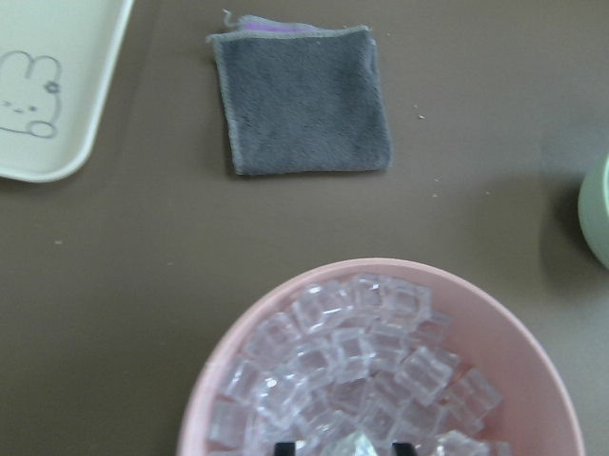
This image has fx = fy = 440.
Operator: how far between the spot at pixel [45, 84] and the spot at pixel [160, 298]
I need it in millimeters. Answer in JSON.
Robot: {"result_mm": 179}
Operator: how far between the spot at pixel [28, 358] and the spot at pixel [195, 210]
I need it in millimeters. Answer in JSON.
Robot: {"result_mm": 142}
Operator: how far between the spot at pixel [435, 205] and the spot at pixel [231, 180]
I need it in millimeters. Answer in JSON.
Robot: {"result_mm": 161}
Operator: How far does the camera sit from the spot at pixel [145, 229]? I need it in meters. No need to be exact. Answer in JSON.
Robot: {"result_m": 0.31}
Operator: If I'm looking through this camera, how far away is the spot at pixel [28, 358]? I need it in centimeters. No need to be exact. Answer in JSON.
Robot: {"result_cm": 28}
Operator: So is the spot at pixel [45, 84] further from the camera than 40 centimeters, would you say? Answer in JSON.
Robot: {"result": false}
